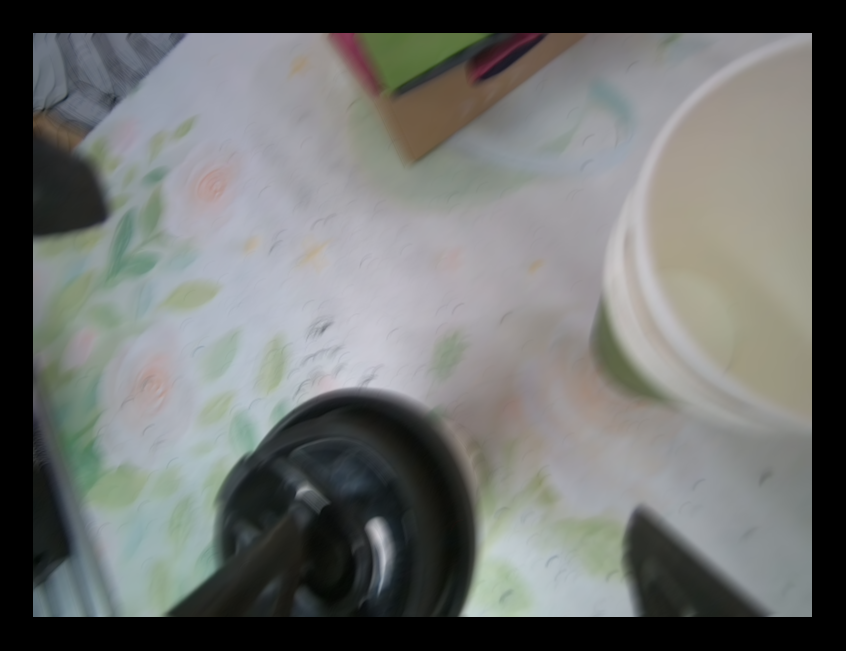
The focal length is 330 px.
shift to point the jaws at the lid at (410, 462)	Left 15 millimetres; up 12 millimetres
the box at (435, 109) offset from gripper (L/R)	Left 17 millimetres
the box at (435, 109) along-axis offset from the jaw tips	215 millimetres
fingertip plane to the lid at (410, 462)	12 millimetres
